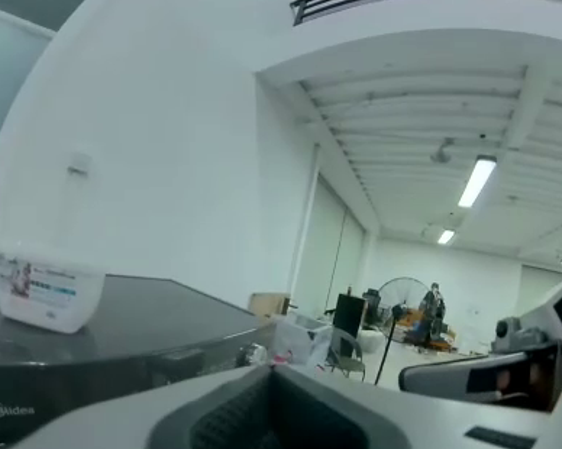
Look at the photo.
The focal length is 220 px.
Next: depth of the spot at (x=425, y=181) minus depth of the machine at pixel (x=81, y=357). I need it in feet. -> Around 9.1 feet
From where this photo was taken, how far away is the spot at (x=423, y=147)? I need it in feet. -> Around 7.3 feet
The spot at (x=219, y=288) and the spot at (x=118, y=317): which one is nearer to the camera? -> The spot at (x=118, y=317)
